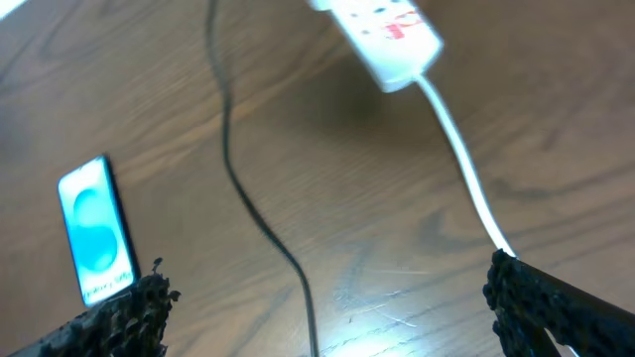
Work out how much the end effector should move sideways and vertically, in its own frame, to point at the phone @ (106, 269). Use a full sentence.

The in-plane displacement from the gripper axis to the phone @ (106, 269) amounts to 229mm to the left and 166mm down.

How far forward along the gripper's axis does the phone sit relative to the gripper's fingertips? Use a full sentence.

Only counting the approach direction, the phone is forward of the fingertip plane by 203mm.

